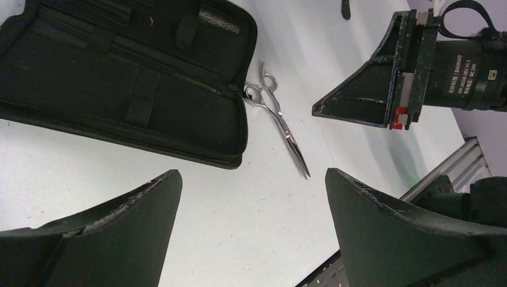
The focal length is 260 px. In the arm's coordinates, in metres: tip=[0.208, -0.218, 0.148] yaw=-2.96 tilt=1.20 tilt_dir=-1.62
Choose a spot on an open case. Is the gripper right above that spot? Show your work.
Open case: pixel (119, 77)
Going straight down, the gripper lands at: (188, 193)
Gap right in the image: about -0.078 m
Gap up in the image: about 0.104 m
Image right, in the arm's axes = (cos(yaw), sin(yaw)) = (cos(-2.96), sin(-2.96)) = (-0.984, -0.181)
Image up, in the arm's axes = (-sin(yaw), cos(yaw)) = (0.181, -0.984)
Move = gap right * image right + gap up * image up = -0.078 * (-0.984, -0.181) + 0.104 * (0.181, -0.984) = (0.096, -0.088) m
Target = tip + move = (0.208, -0.218) + (0.096, -0.088) = (0.304, -0.306) m
Distance to move = sqrt(0.096^2 + (-0.088)^2) = 0.130 m
Lined up (within 0.02 m)? 0.130 >= 0.02, so no
